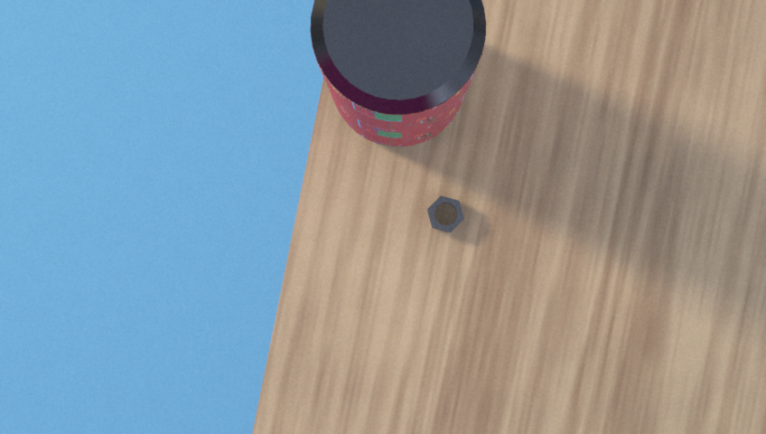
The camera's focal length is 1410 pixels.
The camera depth at the can near (397, 62) is 16.6 inches.
The point at (29, 51) and the nut near (458, 213) differ in depth, and the closer of them is the nut near (458, 213).
From where the picture was taken, the point at (336, 50) is about 16.6 inches away.
The point at (578, 183) lies at roughly 21.8 inches from the camera.
The depth of the point at (346, 117) is 20.3 inches.
The can near (397, 62) and the nut near (458, 213) are 5.3 inches apart.
The camera's distance to the point at (485, 68) comes out to 21.8 inches.
